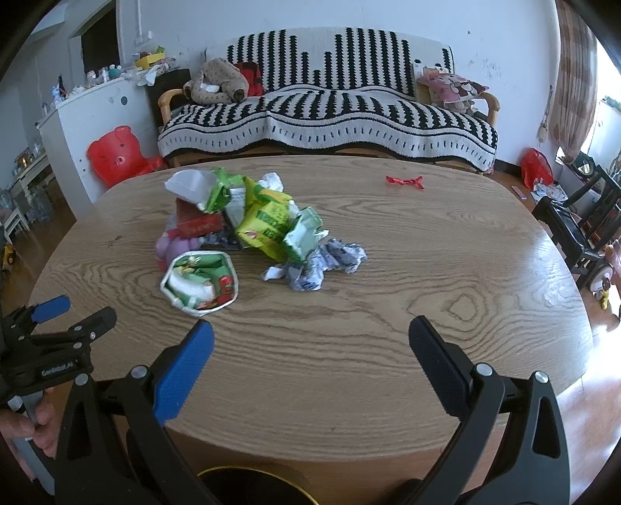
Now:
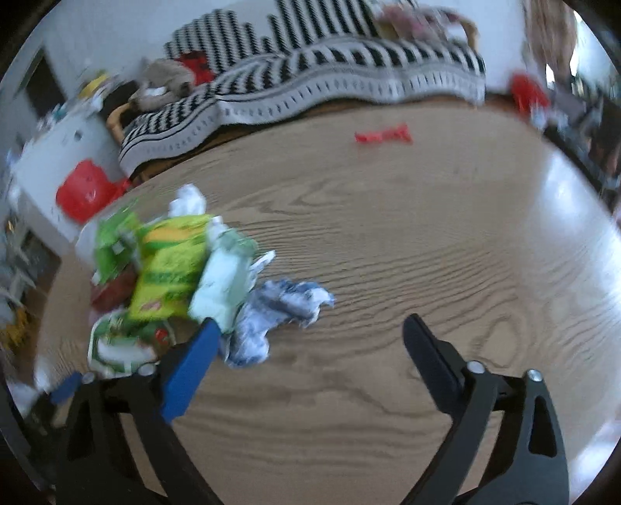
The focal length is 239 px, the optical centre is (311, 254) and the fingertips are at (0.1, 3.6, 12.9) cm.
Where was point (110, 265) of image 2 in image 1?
[216, 201]
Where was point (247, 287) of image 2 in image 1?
[314, 243]
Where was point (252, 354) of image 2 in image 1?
[314, 281]
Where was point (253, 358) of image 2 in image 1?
[313, 284]
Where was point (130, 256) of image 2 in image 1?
[226, 204]
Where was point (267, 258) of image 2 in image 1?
[324, 233]
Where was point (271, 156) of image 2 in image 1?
[325, 175]
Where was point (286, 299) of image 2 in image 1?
[345, 249]
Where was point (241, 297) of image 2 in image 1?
[312, 246]
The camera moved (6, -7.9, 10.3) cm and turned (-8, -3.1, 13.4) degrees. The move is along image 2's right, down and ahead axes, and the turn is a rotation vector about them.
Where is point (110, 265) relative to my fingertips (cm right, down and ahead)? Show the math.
In image 1: (216, 201)
Lens distortion: too large to triangulate
Depth by eye ≈ 15.0 cm
Right of the camera ≈ -17.3 cm
Down from the camera ≈ 1.0 cm
From the fingertips = (right, down, depth) - fingertips = (-17.3, 1.0, 15.0) - (0.1, 3.6, 12.9) = (-17.4, -2.6, 2.1) cm
Between the fingers? no
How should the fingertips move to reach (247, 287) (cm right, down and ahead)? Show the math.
In image 1: (314, 243)
Lens distortion: small
With the camera's turn undone = (314, 243) rotated by (8, 3.1, -13.4) degrees = (320, 207)
Parallax in y = 207 - 287 = -80 px
Pixels from centre = 207 - 254 = -47 px
Depth = (focal length · move down - pixels from centre · move ahead) / parallax = (239 · (-7.9) - (-47) · 10.3) / (-80) = (-1888.1 - (-484.1)) / (-80) = -1404 / (-80) = 17.6 cm
Right of the camera ≈ -4.9 cm
Down from the camera ≈ 2.5 cm
From the fingertips = (right, down, depth) - fingertips = (-4.9, 2.5, 17.6) - (0.1, 3.6, 12.9) = (-5.0, -1.1, 4.7) cm
Between the fingers? no
